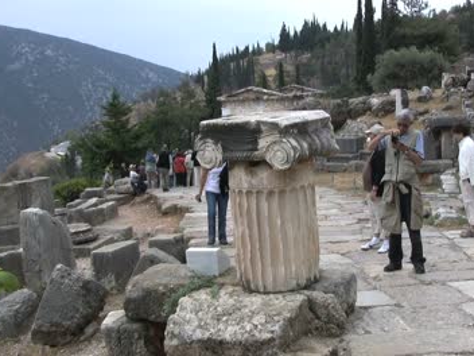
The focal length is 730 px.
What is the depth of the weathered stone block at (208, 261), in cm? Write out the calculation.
Endpoints: (186, 261), (230, 262)
Physical size ~ 32.2 cm
Size in pixels = sqrt((230 - 186)**2 + (262 - 261)**2) = 44 px
Distance from the camera = focal length * physical size / size in pixels = 730 * 32.2 / 44 = 534.2 cm
